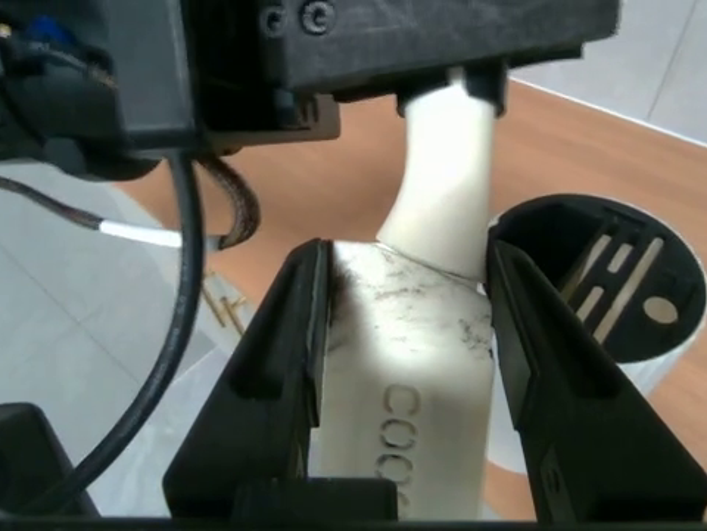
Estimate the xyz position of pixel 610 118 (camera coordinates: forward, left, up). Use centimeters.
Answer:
(73.1, -40.3, 23.0)

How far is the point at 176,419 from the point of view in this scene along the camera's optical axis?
4.743 ft

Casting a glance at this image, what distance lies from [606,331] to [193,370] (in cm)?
130.8

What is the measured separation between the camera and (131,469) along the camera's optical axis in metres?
1.398

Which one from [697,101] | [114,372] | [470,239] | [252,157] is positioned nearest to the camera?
[470,239]

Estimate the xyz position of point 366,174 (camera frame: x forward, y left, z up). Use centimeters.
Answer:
(77.1, -2.0, 14.6)

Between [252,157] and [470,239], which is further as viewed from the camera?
[252,157]

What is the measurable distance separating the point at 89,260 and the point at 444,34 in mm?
1101

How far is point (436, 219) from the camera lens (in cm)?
14.3

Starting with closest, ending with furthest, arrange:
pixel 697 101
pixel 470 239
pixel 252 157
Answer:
1. pixel 470 239
2. pixel 697 101
3. pixel 252 157

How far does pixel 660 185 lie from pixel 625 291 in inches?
18.03

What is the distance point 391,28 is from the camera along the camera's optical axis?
0.410 feet

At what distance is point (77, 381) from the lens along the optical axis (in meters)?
1.176

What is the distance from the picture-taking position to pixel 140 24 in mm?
121

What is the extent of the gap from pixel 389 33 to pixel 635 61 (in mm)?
703

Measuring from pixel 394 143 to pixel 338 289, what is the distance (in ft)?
2.337

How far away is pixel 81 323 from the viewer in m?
1.110

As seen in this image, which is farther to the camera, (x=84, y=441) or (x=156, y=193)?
(x=84, y=441)

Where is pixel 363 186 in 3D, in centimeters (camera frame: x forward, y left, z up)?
(75.1, -1.5, 12.3)

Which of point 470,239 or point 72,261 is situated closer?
point 470,239

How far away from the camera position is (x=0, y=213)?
0.891 m

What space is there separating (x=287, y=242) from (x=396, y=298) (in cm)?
55.2

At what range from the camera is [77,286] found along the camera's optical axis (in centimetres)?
105.9
